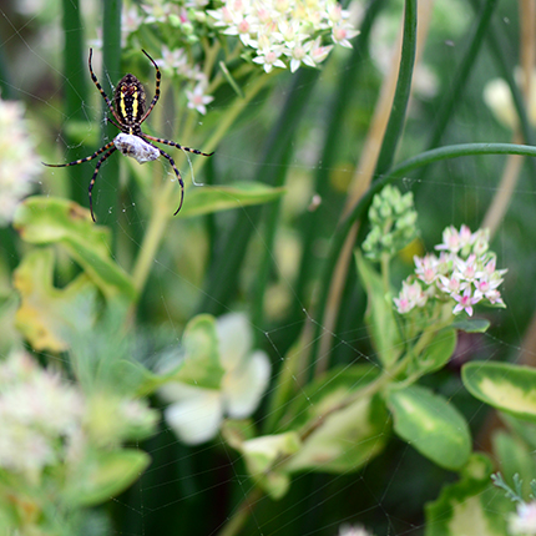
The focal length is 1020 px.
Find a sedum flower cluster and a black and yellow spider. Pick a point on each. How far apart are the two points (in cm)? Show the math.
Sedum flower cluster: pixel (211, 9), depth ≈ 25.0 cm
Black and yellow spider: pixel (131, 129), depth ≈ 28.9 cm
Gap in the image plane ≈ 3.4 cm
Depth gap = 28.9 − 25.0 = 3.9 cm
Total distance = √(gap in the image plane² + depth gap²) = √(3.4² + 3.9²) = 5.2 cm
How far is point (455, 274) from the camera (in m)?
0.217
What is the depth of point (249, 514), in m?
0.274
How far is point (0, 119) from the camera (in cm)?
16.5
